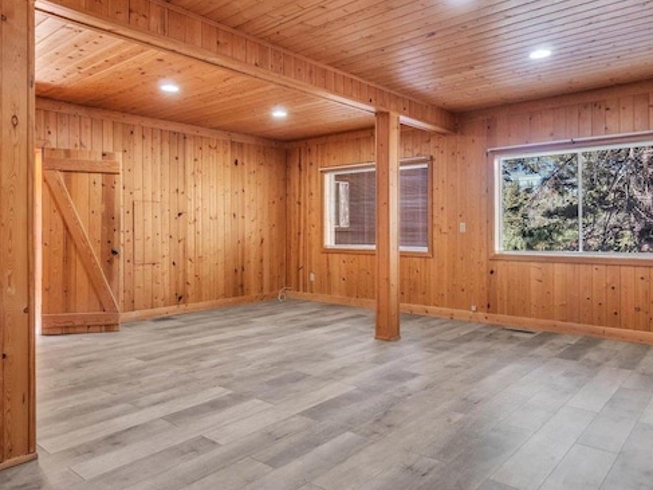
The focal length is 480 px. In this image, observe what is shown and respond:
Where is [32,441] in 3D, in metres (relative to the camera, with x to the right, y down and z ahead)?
(-1.56, 1.04, 2.55)

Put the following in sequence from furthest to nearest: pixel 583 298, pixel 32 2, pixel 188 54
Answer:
pixel 583 298 > pixel 188 54 > pixel 32 2

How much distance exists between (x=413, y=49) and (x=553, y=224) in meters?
3.17

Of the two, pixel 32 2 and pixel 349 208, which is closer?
pixel 32 2

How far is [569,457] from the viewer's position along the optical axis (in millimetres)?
2606

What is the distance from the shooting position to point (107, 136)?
20.0 ft

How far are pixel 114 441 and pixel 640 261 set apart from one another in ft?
17.3

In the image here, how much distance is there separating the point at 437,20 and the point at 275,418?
10.0 ft

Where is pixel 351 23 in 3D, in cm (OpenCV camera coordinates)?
(19, -168, 358)

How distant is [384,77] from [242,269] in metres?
4.13

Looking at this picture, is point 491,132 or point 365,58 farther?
point 491,132

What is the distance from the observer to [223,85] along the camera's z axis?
16.4ft

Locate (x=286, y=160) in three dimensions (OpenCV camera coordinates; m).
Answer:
(-0.72, -1.52, 8.51)

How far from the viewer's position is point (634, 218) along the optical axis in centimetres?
559

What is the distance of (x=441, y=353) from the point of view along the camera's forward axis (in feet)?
15.3

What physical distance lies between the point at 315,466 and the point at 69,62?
4046 millimetres

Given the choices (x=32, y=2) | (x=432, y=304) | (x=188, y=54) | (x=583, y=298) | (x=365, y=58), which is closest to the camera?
(x=32, y=2)

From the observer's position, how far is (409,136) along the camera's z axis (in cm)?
696

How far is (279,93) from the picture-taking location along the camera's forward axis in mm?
5274

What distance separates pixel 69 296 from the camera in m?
5.60

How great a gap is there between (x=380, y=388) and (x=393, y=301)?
171 centimetres

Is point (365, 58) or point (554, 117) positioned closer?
point (365, 58)

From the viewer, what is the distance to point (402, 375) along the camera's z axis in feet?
13.1
